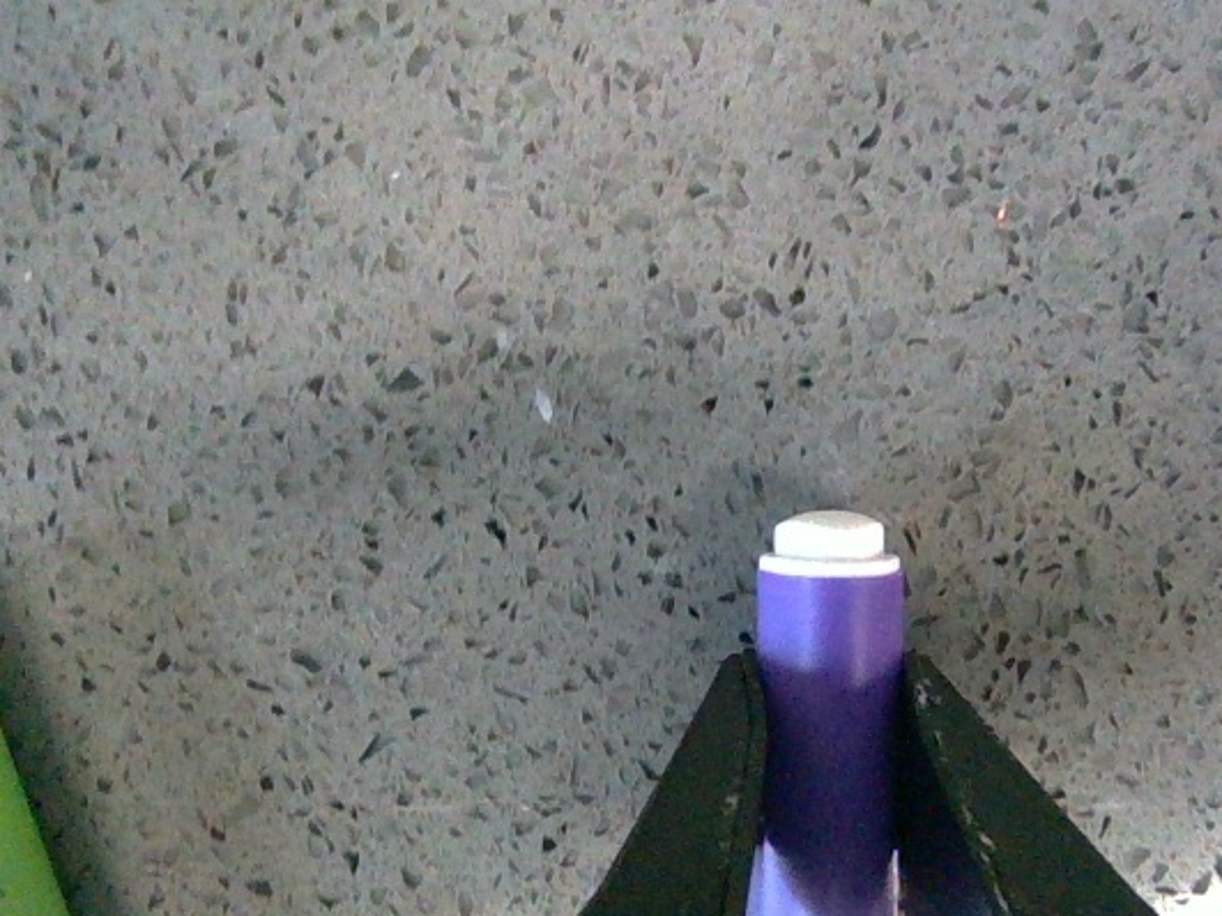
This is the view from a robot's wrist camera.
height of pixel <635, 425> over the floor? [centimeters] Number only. 0.0
